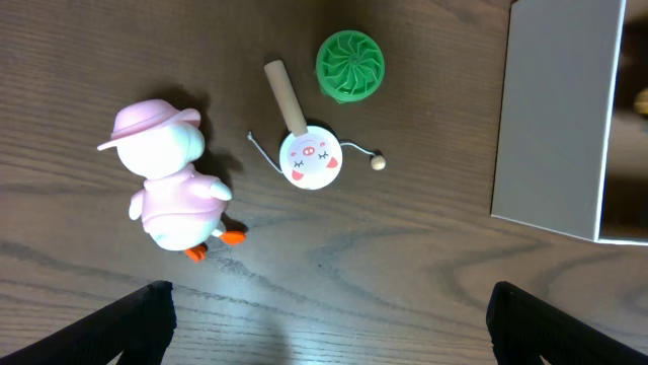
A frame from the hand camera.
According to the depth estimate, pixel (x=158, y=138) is 0.203 meters from the camera.
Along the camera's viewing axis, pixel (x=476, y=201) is 0.290 meters out.
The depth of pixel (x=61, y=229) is 0.246 meters.
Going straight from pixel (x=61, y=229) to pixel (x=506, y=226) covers 0.368 meters.
